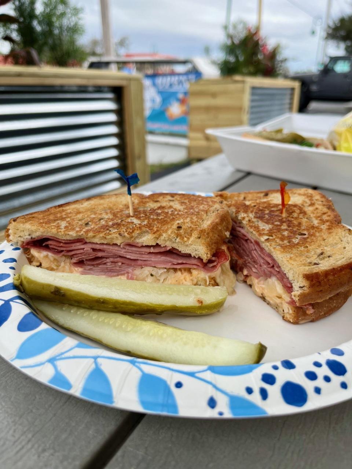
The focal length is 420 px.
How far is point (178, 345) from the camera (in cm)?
17.0
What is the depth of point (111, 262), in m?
0.246
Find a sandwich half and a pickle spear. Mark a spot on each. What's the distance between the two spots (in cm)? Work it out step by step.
Sandwich half: pixel (131, 240), depth: about 23.5 cm
Pickle spear: pixel (151, 337), depth: about 17.4 cm
Difference in the image plane: about 4.3 cm
Depth difference = 23.5 - 17.4 = 6.1 cm
Distance = sqrt(difference in the image plane^2 + depth difference^2) = sqrt(4.3^2 + 6.1^2) = 7.5 cm
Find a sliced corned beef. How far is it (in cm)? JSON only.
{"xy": [122, 255], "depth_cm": 24.2}
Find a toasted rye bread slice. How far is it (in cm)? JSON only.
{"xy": [144, 227], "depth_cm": 24.2}
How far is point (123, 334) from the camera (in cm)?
17.8
